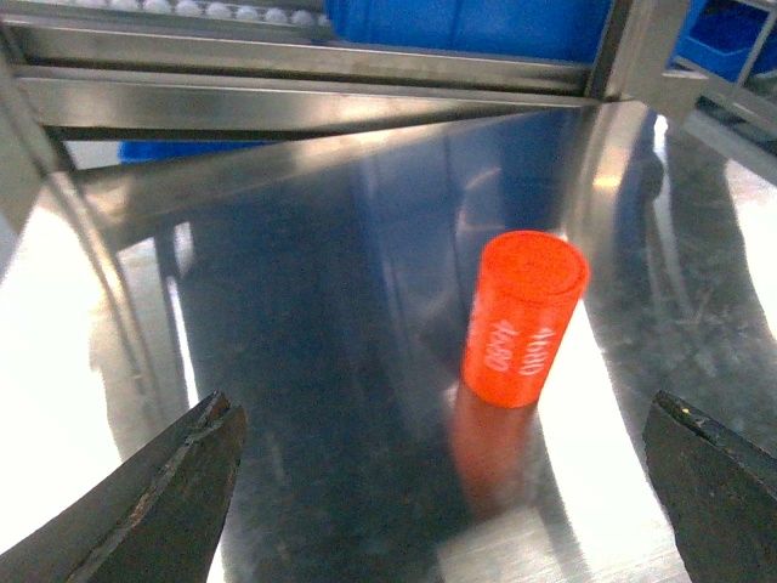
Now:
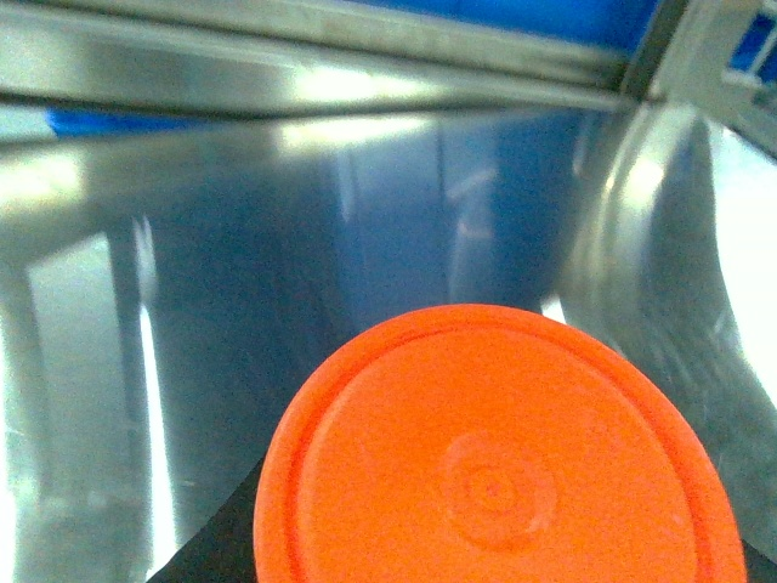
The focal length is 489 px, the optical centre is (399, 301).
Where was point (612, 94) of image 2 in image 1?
[579, 97]
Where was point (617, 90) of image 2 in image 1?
[582, 94]
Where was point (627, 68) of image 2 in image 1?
[588, 76]
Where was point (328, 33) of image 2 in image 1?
[353, 68]
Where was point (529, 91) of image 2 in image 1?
[512, 100]
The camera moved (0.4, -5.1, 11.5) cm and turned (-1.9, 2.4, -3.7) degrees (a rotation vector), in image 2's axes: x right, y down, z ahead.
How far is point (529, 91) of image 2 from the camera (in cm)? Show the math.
Match in image 1: (512, 100)
Lens distortion: small
Corrected for the turn = (512, 100) rotated by (1.9, -2.4, 3.7) degrees = (505, 90)
Shift in x = 505 - 529 = -24 px
Pixels from centre = 505 - 399 = 106 px
Depth = (focal length · move right - pixels from centre · move ahead) / shift = (489 · 0.4 - 106 · 11.5) / (-24) = (195.6 - 1219) / (-24) = -1023.4 / (-24) = 42.6 cm
